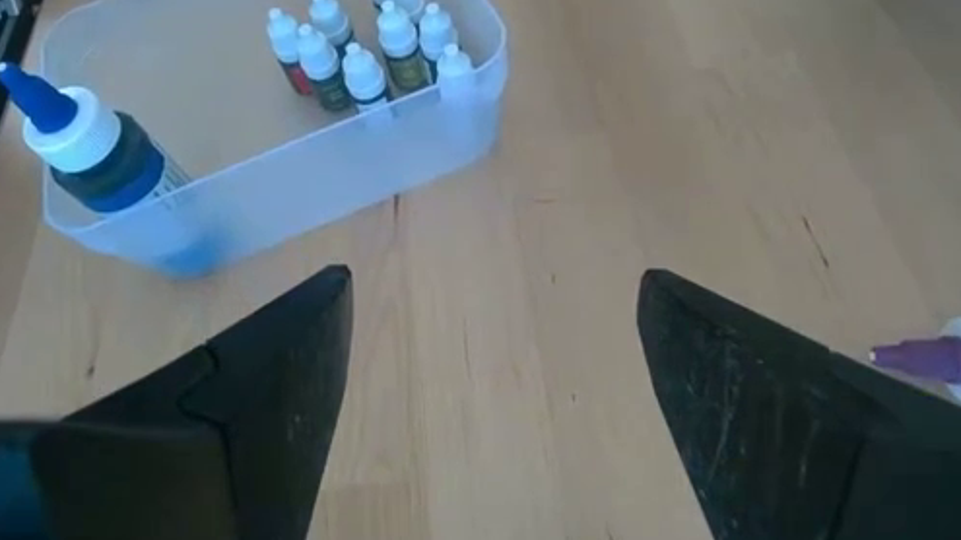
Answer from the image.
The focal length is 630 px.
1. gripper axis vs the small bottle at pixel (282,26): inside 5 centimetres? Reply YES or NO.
NO.
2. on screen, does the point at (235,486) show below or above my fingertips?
Below.
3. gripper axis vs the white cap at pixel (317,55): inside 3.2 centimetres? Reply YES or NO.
NO.
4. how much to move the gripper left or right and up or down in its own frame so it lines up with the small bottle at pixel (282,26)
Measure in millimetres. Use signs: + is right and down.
(-85, -28)
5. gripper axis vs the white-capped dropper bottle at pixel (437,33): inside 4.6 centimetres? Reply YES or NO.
YES.
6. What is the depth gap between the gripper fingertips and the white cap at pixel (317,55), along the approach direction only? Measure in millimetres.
199
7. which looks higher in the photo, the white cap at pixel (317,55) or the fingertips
The white cap at pixel (317,55).
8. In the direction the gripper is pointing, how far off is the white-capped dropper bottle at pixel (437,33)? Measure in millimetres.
191
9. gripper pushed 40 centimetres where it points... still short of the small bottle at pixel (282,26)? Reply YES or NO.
NO.
